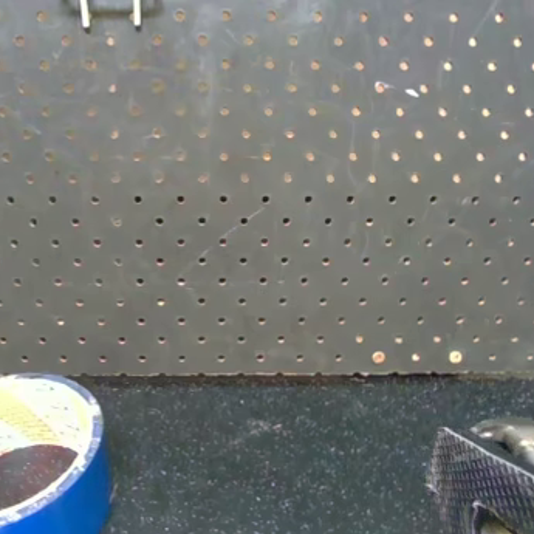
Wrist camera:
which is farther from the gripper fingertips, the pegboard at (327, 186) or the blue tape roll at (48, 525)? The pegboard
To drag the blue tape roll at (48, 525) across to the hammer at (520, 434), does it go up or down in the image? Up
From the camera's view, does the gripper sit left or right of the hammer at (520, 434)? Left
